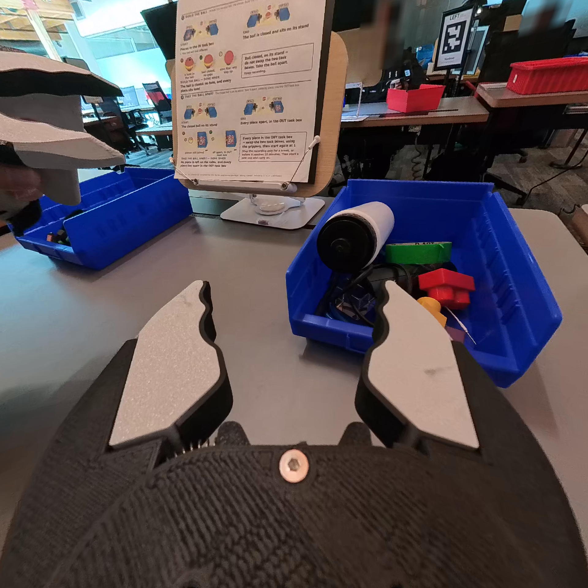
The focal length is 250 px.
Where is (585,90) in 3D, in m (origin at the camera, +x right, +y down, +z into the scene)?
(1.274, -0.889, 1.079)

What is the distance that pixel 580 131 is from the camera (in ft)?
9.76

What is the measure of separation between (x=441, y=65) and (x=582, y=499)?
2.70 meters

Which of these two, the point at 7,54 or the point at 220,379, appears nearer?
the point at 220,379

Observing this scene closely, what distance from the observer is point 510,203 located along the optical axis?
200.4 cm

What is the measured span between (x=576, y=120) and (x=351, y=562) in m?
1.90

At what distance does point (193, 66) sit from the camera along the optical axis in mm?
451

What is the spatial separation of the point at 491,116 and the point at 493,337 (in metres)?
1.64

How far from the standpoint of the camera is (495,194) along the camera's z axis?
33.1 centimetres

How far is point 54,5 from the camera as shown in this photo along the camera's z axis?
4.35 metres

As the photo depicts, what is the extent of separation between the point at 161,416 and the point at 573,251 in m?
0.58

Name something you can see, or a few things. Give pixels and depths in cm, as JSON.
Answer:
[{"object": "red block", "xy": [445, 286], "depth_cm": 28.6}, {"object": "black cap", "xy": [353, 235], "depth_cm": 26.2}, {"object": "blue bin", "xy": [515, 318], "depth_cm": 21.7}, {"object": "wooden stand", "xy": [334, 101], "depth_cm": 38.7}, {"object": "green tape roll", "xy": [416, 253], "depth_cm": 31.0}]

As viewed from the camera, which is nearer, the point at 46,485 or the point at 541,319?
the point at 46,485

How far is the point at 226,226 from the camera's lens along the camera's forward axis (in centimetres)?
56.7

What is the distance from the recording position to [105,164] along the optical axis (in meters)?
0.17

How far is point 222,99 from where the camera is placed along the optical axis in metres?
0.44

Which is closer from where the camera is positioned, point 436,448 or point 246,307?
point 436,448

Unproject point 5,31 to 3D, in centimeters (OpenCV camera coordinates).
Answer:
(-475.8, -432.9, 407.1)
